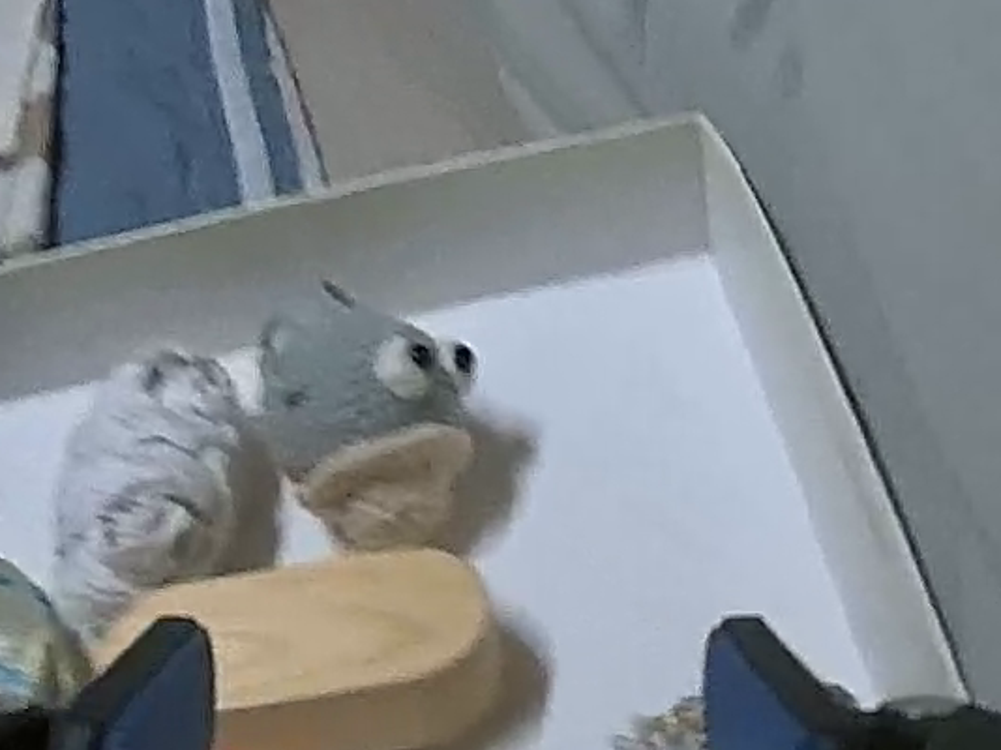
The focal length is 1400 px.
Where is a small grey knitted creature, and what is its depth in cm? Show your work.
Position in the image: (362, 424)
Endpoints: (262, 380), (461, 471)
Size in pixels = √((461 - 262)² + (471 - 380)²) = 219 px
True size ≈ 5.5 cm
Depth = focal length · true size / size in pixels = 1400 · 5.5 / 219 = 35.2 cm
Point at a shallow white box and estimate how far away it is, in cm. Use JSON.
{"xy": [685, 475], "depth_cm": 36.1}
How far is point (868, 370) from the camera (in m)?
0.316
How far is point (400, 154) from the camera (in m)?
0.508
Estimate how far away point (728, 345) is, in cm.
39.0
